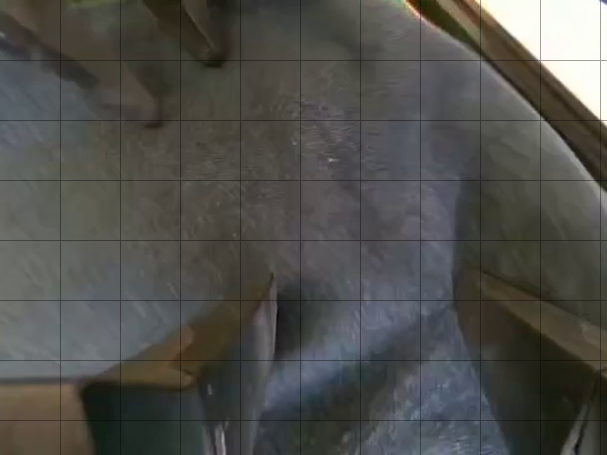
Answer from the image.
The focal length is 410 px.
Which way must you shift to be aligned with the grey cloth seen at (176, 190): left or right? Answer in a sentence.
For alignment with the grey cloth seen at (176, 190), the direction of travel is left.

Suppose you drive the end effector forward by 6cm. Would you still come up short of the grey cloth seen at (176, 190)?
No.

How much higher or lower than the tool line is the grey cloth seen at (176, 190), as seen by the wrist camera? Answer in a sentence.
Measured in the wrist cam image, the grey cloth seen at (176, 190)'s vertical distance from the end effector's aim line is 2.2cm up.

